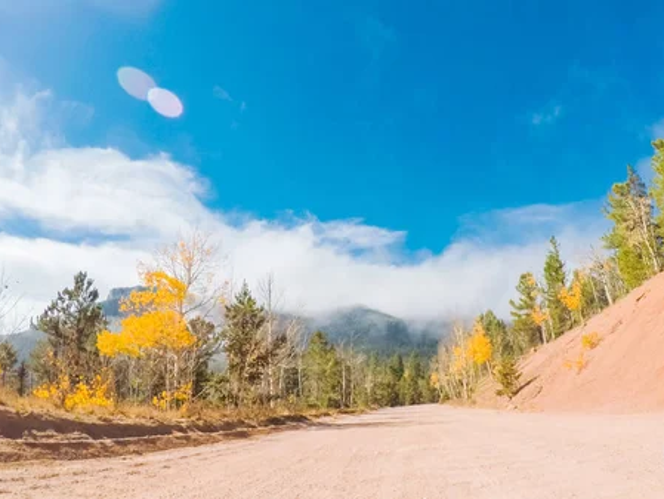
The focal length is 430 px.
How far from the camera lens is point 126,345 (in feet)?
65.5

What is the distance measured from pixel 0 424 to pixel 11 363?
57.0 meters

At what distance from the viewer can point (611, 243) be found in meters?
55.4

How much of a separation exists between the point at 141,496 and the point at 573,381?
30892mm

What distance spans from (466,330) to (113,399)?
192ft

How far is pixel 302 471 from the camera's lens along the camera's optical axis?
27.5 ft

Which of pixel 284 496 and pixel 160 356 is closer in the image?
pixel 284 496

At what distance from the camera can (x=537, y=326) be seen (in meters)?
70.2

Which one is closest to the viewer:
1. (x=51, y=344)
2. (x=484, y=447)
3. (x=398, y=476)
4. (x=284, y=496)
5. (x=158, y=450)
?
(x=284, y=496)

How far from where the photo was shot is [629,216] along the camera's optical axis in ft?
160

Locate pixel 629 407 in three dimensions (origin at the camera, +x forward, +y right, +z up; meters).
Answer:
(19.57, 14.24, -7.59)

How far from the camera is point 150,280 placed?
20.3 metres

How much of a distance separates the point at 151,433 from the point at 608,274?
220ft

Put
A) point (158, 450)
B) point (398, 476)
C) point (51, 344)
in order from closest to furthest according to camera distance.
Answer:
point (398, 476)
point (158, 450)
point (51, 344)

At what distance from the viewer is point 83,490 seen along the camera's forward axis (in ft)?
22.0

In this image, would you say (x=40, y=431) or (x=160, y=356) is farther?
(x=160, y=356)

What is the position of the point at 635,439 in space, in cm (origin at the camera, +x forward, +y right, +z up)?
(931, 692, -433)

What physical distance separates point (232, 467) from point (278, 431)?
14090mm

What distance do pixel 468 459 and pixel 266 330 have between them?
25.6m

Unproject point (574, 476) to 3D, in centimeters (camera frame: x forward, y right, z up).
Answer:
(611, 359, -335)

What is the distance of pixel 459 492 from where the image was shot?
5.70 metres

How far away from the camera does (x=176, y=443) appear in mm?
14329

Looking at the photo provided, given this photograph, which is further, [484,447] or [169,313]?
[169,313]
